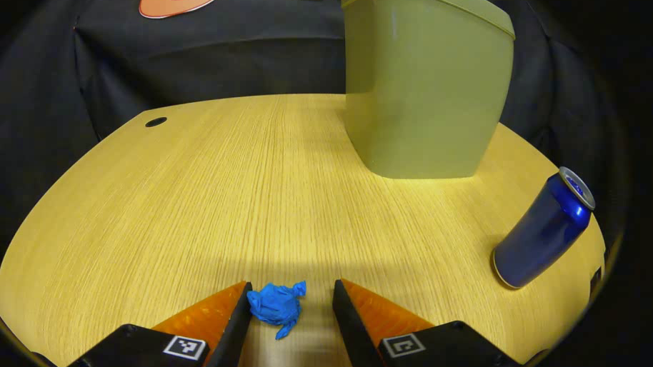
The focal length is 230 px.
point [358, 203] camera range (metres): 0.225
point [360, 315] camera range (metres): 0.099
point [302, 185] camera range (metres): 0.243
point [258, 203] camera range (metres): 0.215
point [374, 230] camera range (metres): 0.195
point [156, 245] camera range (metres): 0.156
